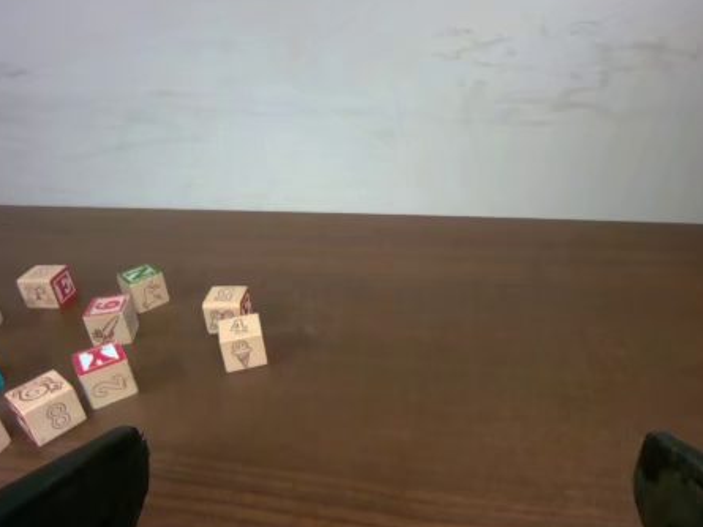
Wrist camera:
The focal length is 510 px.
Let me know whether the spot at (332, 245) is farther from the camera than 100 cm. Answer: No
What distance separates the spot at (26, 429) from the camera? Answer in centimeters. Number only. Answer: 33.6
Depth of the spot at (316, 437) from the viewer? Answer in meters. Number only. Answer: 0.328
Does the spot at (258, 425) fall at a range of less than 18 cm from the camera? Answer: No
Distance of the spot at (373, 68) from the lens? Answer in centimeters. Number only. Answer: 56.3
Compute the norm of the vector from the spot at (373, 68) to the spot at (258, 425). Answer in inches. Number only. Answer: 15.7
